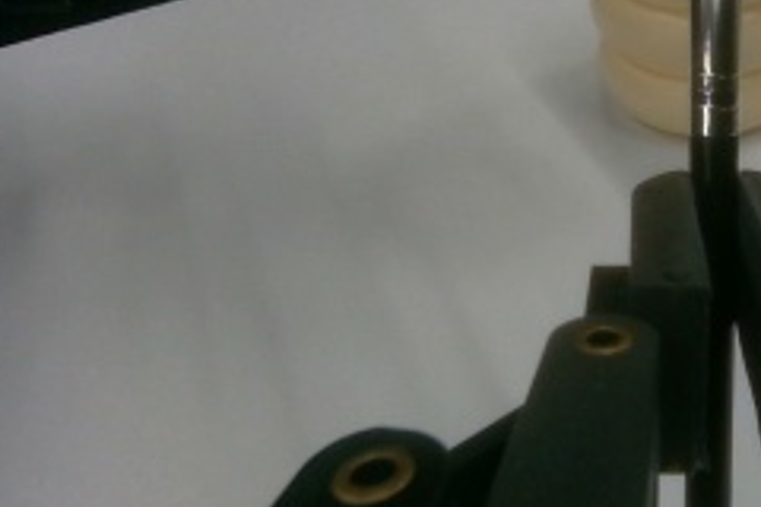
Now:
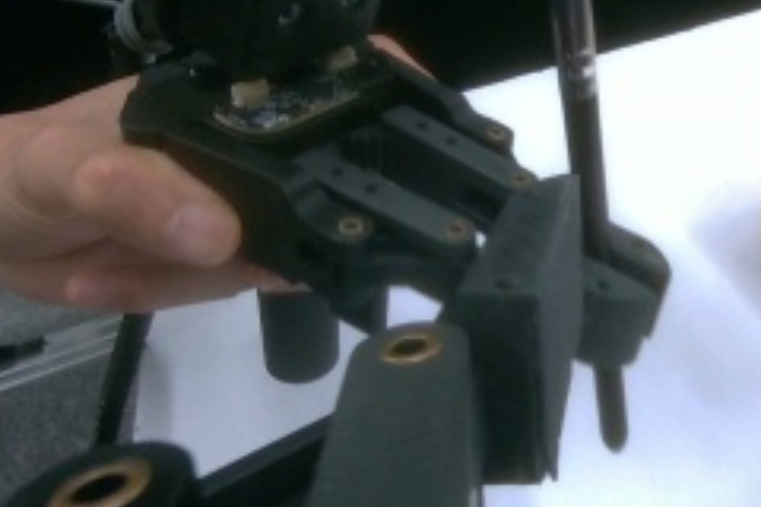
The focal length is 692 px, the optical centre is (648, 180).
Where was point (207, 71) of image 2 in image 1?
out of view
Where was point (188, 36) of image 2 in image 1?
out of view
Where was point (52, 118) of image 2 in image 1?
out of view
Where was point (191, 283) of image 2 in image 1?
out of view
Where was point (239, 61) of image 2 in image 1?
out of view
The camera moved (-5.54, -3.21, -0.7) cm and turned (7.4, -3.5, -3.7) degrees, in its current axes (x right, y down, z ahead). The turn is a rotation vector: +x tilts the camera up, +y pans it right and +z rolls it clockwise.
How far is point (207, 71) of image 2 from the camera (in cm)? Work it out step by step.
Same point in image 1: out of view, so can't triangulate
Depth by eye ≈ 17.3 cm
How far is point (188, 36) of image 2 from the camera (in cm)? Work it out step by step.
Same point in image 1: out of view, so can't triangulate
Depth by eye ≈ 16.0 cm
